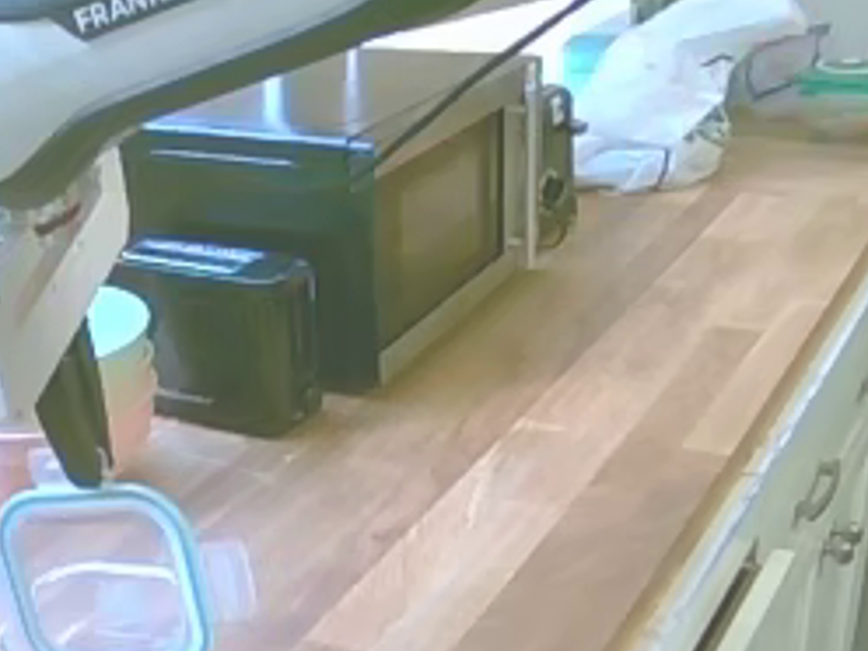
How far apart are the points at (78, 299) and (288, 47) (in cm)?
29.4
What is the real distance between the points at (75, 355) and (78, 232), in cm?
6.4
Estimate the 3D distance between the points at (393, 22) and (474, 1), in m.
0.026
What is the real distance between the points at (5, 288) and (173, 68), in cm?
19.9
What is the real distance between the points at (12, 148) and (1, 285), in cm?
13.8
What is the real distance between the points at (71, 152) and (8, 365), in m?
0.163
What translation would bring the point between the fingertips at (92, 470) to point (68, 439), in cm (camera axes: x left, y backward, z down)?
0.9, 2.7, -1.7
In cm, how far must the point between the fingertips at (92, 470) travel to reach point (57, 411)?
5.5
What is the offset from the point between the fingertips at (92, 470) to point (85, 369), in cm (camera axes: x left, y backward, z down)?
-0.2, 3.9, -5.5
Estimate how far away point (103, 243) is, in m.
0.747
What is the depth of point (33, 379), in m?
0.663
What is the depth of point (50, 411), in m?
0.741
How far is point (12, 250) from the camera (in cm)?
64.0
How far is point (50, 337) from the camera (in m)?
0.682
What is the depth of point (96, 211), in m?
0.738
